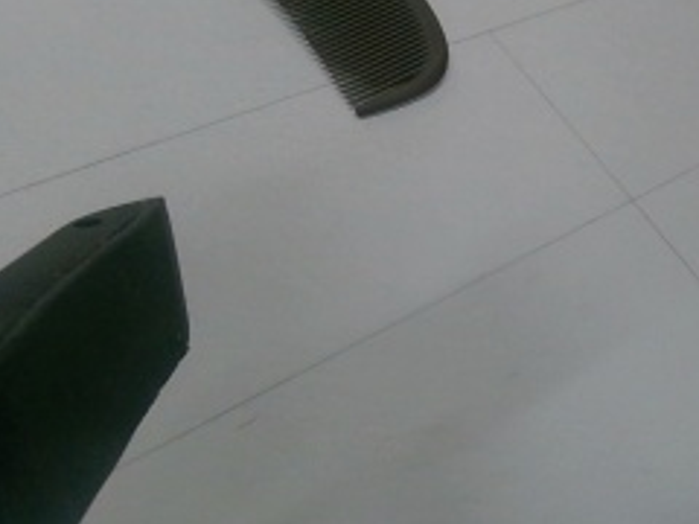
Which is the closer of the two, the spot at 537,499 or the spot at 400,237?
The spot at 537,499.
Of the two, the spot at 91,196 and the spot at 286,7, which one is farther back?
The spot at 286,7.
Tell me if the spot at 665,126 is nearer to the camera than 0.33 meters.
Yes.
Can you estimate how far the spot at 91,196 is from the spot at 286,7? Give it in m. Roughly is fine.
0.11 meters.
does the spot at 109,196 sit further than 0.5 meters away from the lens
No.
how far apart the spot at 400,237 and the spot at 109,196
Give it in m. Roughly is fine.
0.09 meters.
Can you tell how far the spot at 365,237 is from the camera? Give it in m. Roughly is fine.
0.20 meters.
